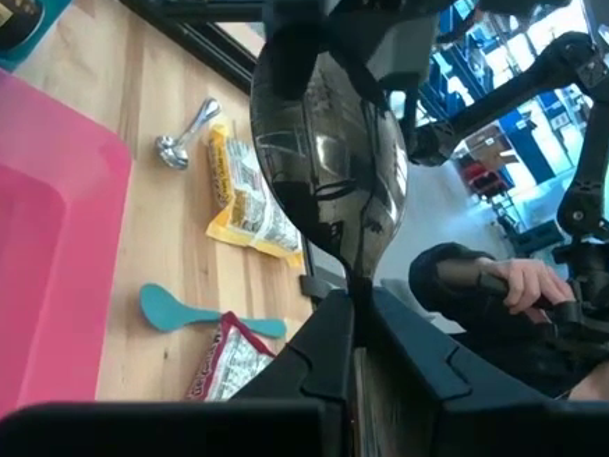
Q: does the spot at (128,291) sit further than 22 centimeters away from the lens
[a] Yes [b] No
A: [a] Yes
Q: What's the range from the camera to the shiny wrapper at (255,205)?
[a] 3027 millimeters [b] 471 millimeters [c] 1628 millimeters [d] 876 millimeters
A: [b] 471 millimeters
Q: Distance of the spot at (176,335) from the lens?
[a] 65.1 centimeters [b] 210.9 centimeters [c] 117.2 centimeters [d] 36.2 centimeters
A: [d] 36.2 centimeters
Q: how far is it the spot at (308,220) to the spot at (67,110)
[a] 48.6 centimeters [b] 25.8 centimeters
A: [b] 25.8 centimeters
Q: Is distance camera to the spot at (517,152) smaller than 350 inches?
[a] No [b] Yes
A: [b] Yes
